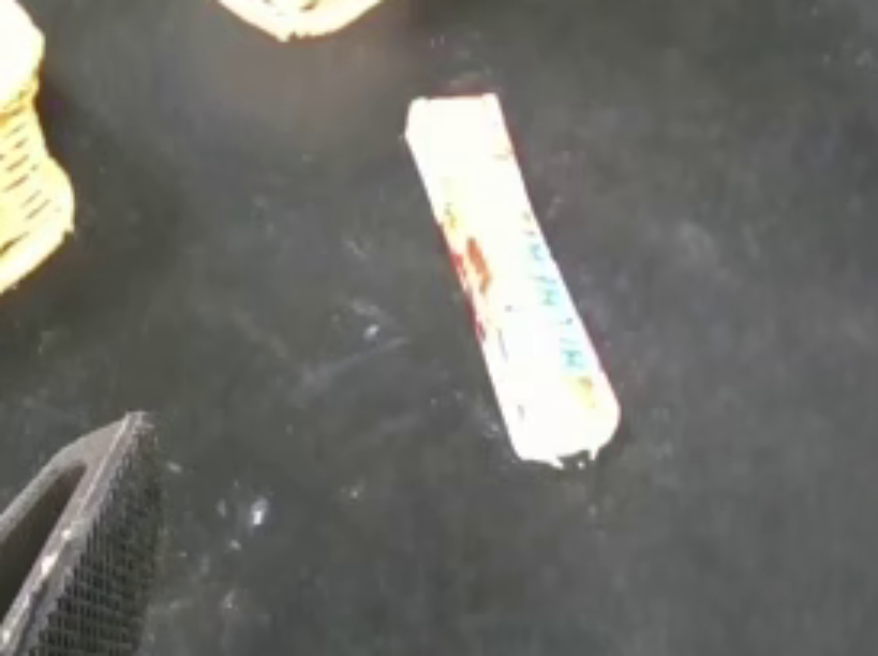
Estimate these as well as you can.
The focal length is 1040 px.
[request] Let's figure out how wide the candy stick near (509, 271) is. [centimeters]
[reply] 2.9
